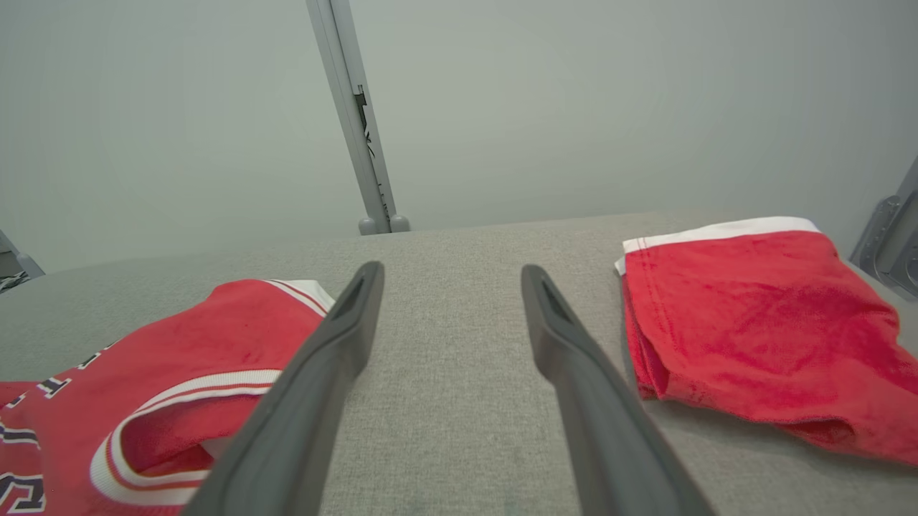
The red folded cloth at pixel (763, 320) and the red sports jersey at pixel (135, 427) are 336mm apart.
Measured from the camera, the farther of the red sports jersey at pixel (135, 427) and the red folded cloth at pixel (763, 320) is the red folded cloth.
